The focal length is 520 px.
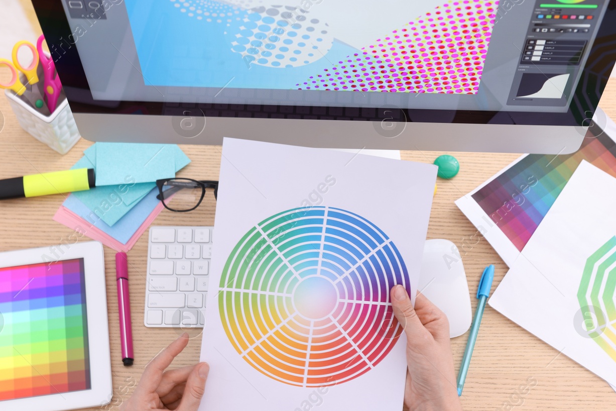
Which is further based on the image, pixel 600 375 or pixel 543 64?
pixel 600 375

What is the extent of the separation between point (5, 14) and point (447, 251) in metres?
1.77

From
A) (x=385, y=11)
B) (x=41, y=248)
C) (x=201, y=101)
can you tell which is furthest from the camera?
(x=41, y=248)

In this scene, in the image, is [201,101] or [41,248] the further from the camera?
[41,248]

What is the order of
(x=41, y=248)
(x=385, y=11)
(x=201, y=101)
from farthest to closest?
1. (x=41, y=248)
2. (x=201, y=101)
3. (x=385, y=11)

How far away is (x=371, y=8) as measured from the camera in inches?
22.1

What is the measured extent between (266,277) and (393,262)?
0.18 metres

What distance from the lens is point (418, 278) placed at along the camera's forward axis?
2.44 ft

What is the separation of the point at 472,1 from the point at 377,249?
1.09 feet

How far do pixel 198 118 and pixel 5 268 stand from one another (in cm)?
39

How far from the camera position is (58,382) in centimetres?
72

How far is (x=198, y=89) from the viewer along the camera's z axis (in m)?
0.65

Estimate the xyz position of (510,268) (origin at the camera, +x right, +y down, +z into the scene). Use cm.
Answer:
(31, 10, 81)

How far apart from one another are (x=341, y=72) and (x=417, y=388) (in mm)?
443

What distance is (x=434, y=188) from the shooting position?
31.3 inches

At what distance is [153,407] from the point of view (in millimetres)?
682

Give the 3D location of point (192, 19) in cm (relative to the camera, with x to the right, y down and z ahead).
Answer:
(-13, -20, 57)

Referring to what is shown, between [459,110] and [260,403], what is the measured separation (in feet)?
1.54

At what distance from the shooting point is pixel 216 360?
2.29 feet

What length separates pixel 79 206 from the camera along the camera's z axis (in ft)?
2.70

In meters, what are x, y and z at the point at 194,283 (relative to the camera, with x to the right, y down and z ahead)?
(-0.17, 0.12, 0.78)

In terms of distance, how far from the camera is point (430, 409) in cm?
71
